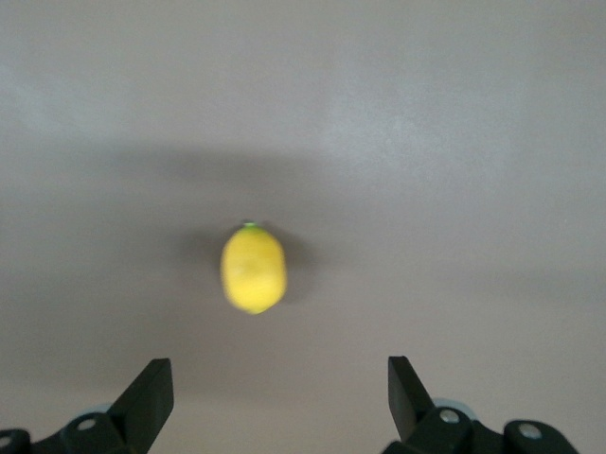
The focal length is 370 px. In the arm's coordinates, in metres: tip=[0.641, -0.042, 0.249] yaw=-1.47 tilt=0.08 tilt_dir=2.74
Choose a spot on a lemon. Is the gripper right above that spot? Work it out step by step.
Lemon: pixel (253, 269)
Going straight down, the gripper lands at: (302, 241)
Offset right in the picture ≈ -0.046 m
Offset up in the picture ≈ -0.014 m
Picture right, in the arm's axes = (cos(yaw), sin(yaw)) = (cos(-1.47), sin(-1.47)) = (0.101, -0.995)
Picture up, in the arm's axes = (-sin(yaw), cos(yaw)) = (0.995, 0.101)
Move = offset right × picture right + offset up × picture up = -0.046 × (0.101, -0.995) + (-0.014) × (0.995, 0.101) = (-0.019, 0.044) m
Target = tip + move = (0.641, -0.042) + (-0.019, 0.044) = (0.622, 0.002) m
Distance to move = √((-0.019)² + 0.044²) = 0.048 m
Lined up (within 0.02 m)? 0.048 ≥ 0.02, so no
